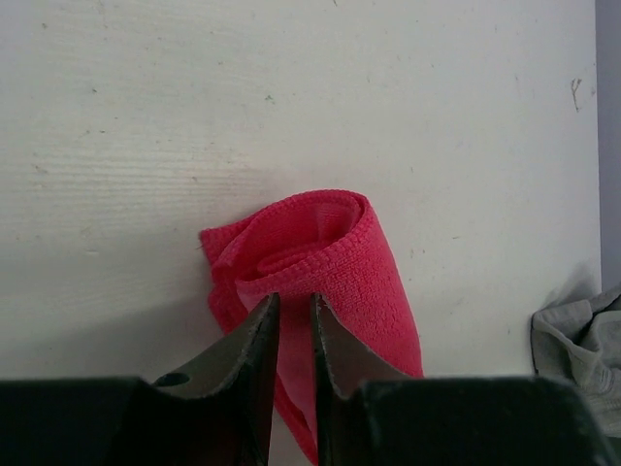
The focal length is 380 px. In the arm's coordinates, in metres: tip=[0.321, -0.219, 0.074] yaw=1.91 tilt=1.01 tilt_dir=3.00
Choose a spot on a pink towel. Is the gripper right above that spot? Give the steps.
Pink towel: pixel (315, 261)
Where the gripper would land: (295, 298)
Gap right in the picture ≈ 0.005 m
Gap up in the picture ≈ 0.014 m
Picture right, in the arm's axes = (cos(yaw), sin(yaw)) = (cos(1.91), sin(1.91)) = (-0.333, 0.943)
Picture up, in the arm's axes = (-sin(yaw), cos(yaw)) = (-0.943, -0.333)
Move = gap right · picture right + gap up · picture up = 0.005 · (-0.333, 0.943) + 0.014 · (-0.943, -0.333) = (-0.015, 0.000) m
Target = tip + move = (0.321, -0.219) + (-0.015, 0.000) = (0.306, -0.219) m
Distance to move = √((-0.015)² + 0.000²) = 0.015 m
Lined up (within 0.02 m)? 0.015 < 0.02, so yes
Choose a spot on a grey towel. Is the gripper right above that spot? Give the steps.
Grey towel: pixel (574, 335)
Where the gripper would land: (295, 298)
Gap right in the picture ≈ 0.420 m
Gap up in the picture ≈ -0.086 m
Picture right, in the arm's axes = (cos(yaw), sin(yaw)) = (cos(1.91), sin(1.91)) = (-0.333, 0.943)
Picture up, in the arm's axes = (-sin(yaw), cos(yaw)) = (-0.943, -0.333)
Move = gap right · picture right + gap up · picture up = 0.420 · (-0.333, 0.943) + (-0.086) · (-0.943, -0.333) = (-0.059, 0.425) m
Target = tip + move = (0.321, -0.219) + (-0.059, 0.425) = (0.262, 0.206) m
Distance to move = √((-0.059)² + 0.425²) = 0.429 m
Lined up (within 0.02 m)? 0.429 ≥ 0.02, so no
